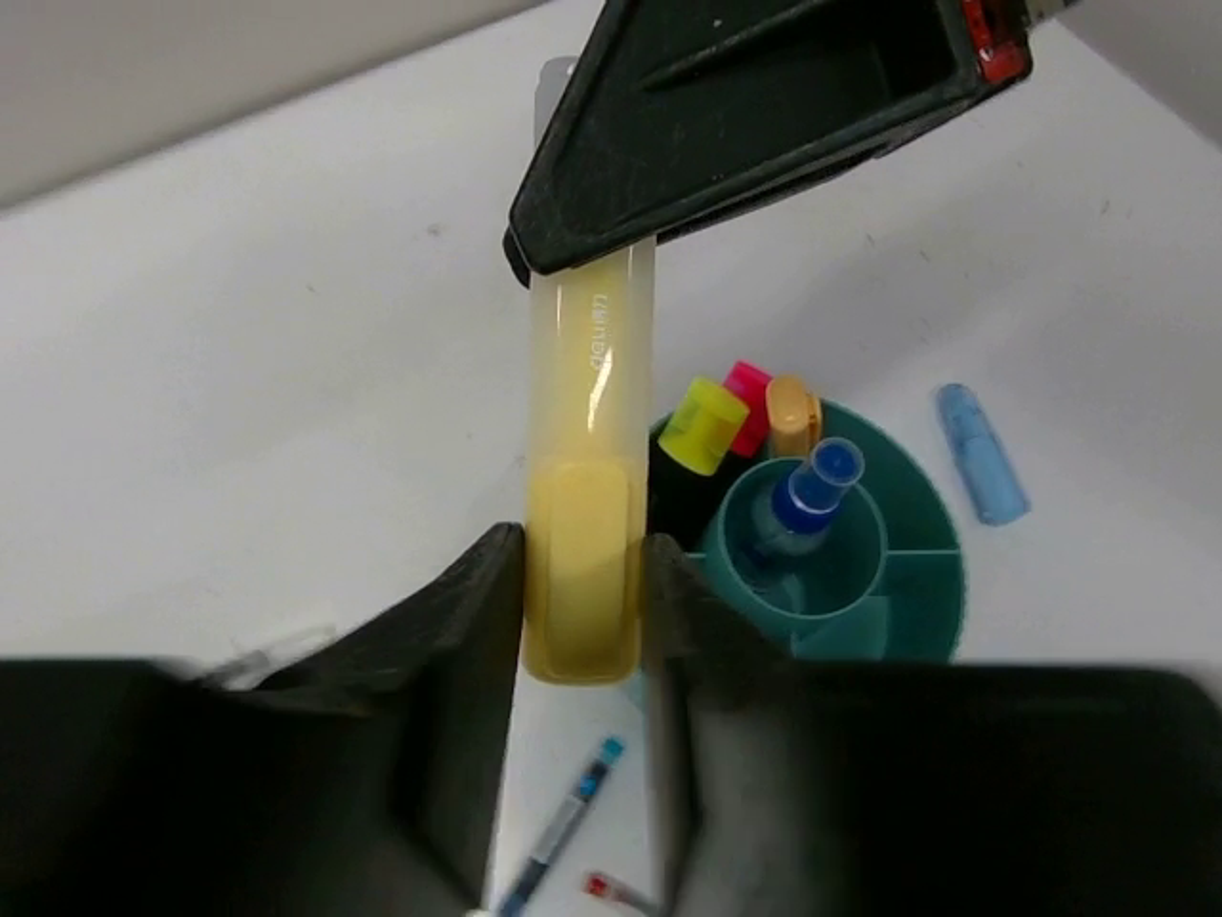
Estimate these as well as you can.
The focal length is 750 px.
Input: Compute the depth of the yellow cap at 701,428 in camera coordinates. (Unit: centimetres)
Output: It's 30.0 cm away.
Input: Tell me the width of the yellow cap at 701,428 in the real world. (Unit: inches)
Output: It measures about 1.0 in.
